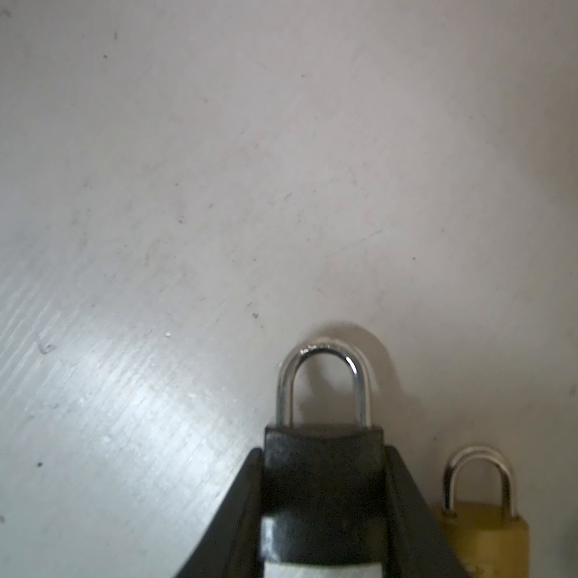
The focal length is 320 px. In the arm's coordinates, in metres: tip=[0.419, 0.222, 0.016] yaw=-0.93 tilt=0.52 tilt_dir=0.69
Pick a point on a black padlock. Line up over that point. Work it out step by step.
Black padlock: at (323, 480)
Where the gripper would land: (320, 466)
Offset right in the image ≈ 0.002 m
Offset up in the image ≈ 0.004 m
Image right, in the arm's axes = (cos(yaw), sin(yaw)) = (cos(-0.93), sin(-0.93)) = (0.598, -0.802)
Image up, in the arm's axes = (-sin(yaw), cos(yaw)) = (0.802, 0.598)
Move = offset right · image right + offset up · image up = 0.002 · (0.598, -0.802) + 0.004 · (0.802, 0.598) = (0.004, 0.001) m
Goal = tip + move = (0.419, 0.222) + (0.004, 0.001) = (0.423, 0.223) m
Length of the move = √(0.004² + 0.001²) = 0.004 m
Lined up before the move (within 0.02 m)? 0.004 < 0.02, so yes
